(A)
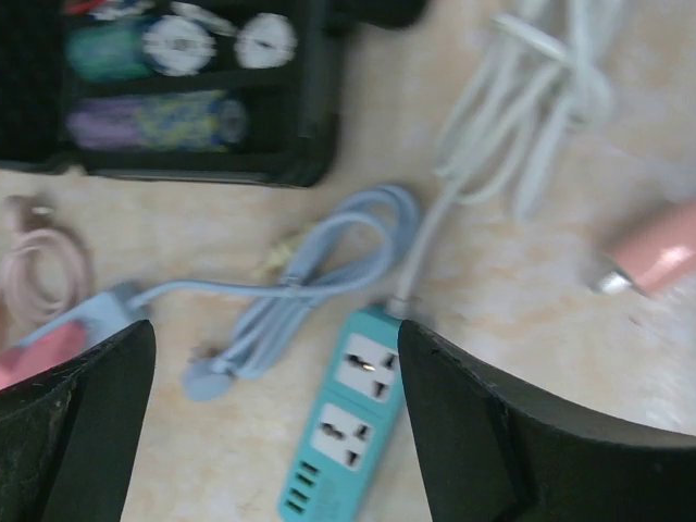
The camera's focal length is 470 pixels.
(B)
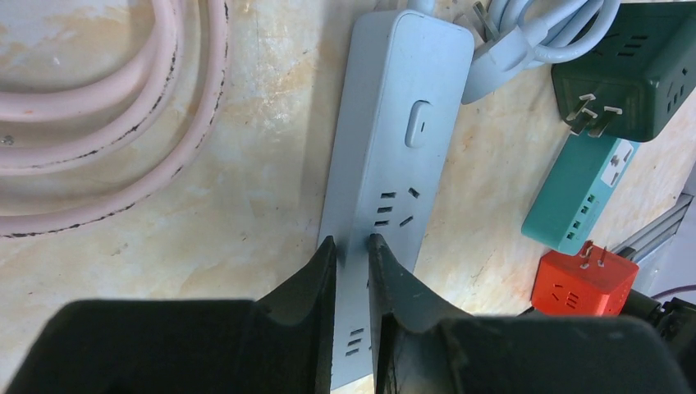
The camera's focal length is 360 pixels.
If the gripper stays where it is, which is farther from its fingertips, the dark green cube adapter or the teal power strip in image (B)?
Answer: The teal power strip
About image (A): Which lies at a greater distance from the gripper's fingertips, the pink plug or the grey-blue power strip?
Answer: The pink plug
